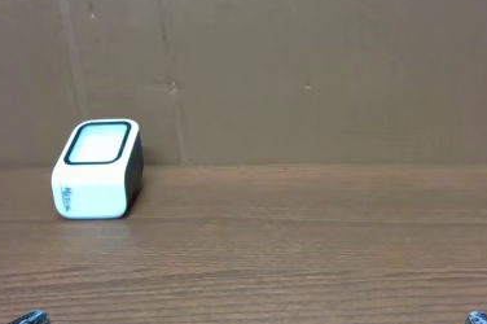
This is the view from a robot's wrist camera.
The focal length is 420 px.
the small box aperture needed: 0.109 metres
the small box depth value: 0.497 metres
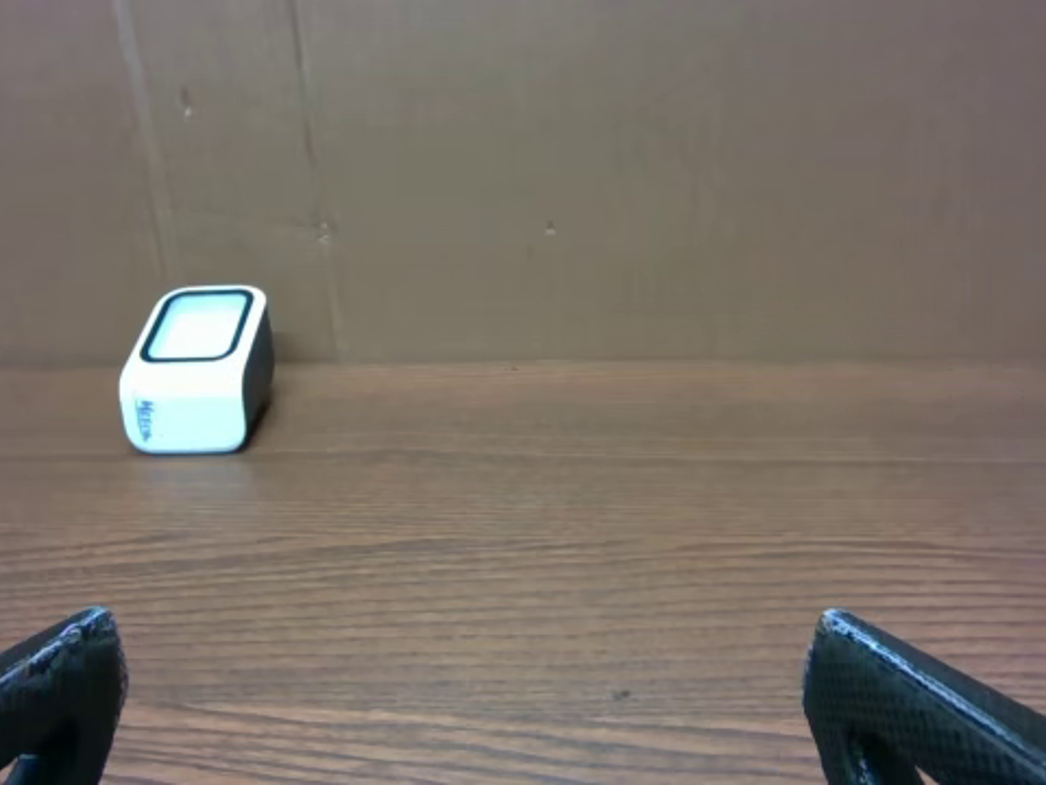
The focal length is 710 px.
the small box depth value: 0.497 metres
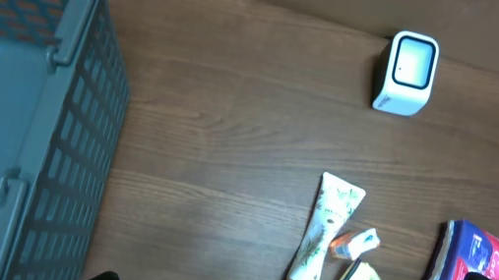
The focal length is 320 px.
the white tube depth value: 0.525 metres
